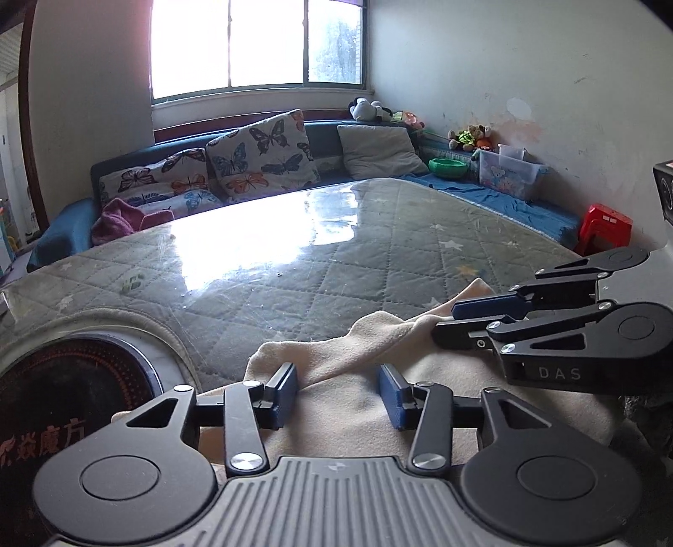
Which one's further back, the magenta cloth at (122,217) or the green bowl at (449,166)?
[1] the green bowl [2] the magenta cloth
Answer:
[1]
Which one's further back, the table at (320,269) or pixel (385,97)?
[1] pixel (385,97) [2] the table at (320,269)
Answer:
[1]
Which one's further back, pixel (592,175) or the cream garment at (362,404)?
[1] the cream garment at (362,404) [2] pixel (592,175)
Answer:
[2]
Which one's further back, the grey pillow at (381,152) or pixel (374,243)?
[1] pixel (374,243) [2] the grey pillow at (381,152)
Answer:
[2]
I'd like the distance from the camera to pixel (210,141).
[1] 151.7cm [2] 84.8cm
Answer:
[1]
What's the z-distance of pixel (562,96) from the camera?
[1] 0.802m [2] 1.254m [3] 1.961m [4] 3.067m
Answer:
[2]
